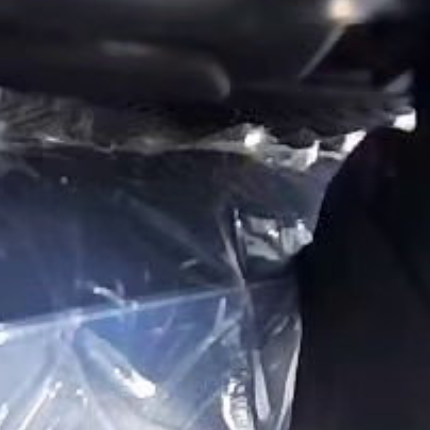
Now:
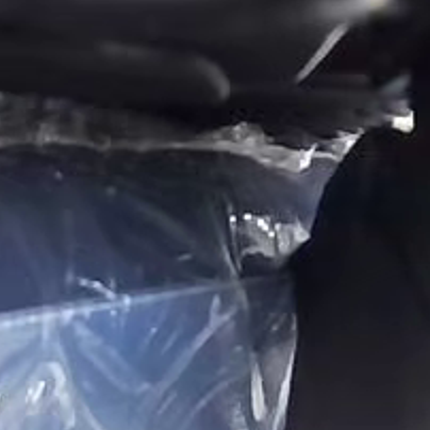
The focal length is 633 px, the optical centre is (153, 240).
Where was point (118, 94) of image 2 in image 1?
on the gripper
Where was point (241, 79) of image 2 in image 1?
on the gripper
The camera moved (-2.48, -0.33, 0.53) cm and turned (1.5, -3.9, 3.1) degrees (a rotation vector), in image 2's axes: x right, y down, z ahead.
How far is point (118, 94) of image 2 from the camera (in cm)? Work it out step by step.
Match in image 1: it moves with the camera, so can't triangulate
Depth by eye ≈ 7.2 cm
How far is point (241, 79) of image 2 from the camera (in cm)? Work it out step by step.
Match in image 1: it moves with the camera, so can't triangulate
Depth by eye ≈ 6.3 cm
